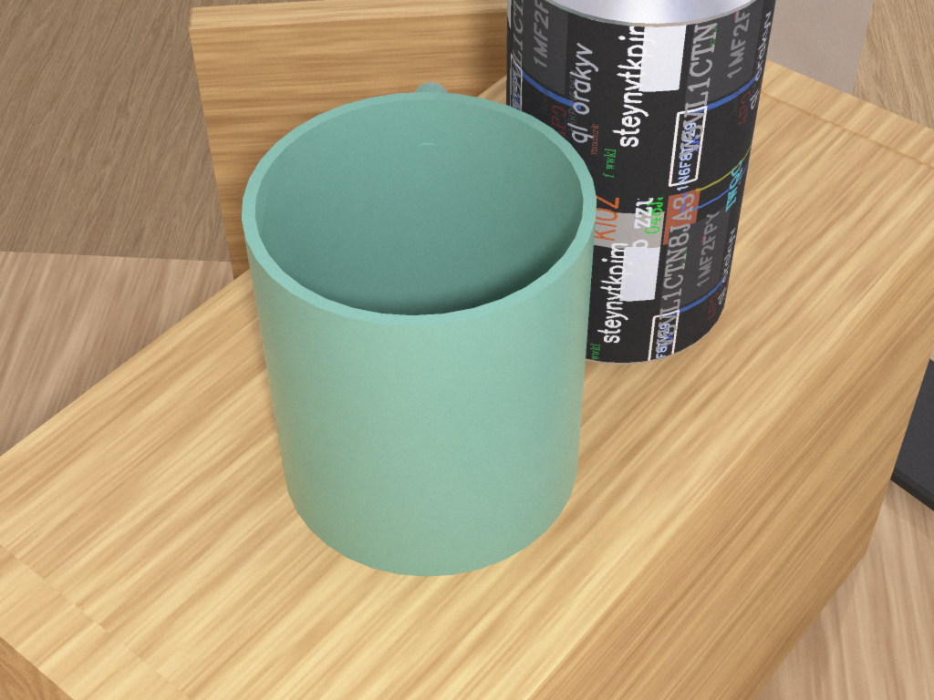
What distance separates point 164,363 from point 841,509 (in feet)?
0.862

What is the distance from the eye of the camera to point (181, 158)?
2.126 metres

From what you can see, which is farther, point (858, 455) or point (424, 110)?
point (858, 455)

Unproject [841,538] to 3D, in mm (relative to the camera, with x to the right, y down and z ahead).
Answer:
(147, 74, 563)

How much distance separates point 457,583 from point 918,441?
36.0cm

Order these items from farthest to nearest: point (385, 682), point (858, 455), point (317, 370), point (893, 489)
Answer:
point (893, 489)
point (858, 455)
point (385, 682)
point (317, 370)

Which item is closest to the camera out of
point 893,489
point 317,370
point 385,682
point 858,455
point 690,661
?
point 317,370

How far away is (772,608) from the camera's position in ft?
1.704

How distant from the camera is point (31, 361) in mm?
709

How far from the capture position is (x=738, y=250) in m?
0.446

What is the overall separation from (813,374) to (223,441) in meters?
0.167

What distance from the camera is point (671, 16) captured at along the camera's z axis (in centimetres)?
32.5

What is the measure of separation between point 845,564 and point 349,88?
0.282 metres

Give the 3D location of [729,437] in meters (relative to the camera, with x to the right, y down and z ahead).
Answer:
(0.072, 0.024, 0.395)

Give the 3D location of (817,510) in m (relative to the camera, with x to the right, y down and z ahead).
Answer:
(0.123, 0.056, 0.503)

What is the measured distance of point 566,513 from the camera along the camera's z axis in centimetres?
37.8

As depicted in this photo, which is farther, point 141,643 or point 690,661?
point 690,661

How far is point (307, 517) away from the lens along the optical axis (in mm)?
371

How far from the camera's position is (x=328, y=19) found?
53.6 centimetres

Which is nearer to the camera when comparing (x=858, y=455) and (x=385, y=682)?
(x=385, y=682)

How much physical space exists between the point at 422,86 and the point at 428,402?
0.101 meters

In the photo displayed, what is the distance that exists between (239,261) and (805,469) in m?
0.272

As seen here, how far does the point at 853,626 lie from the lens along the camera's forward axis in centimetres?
59.9
